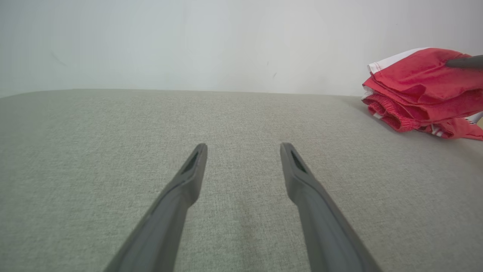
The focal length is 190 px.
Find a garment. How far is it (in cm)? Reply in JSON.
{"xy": [422, 91], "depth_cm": 28.6}
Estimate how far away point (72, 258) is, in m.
0.11
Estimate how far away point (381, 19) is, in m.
0.52
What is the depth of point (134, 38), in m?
0.42
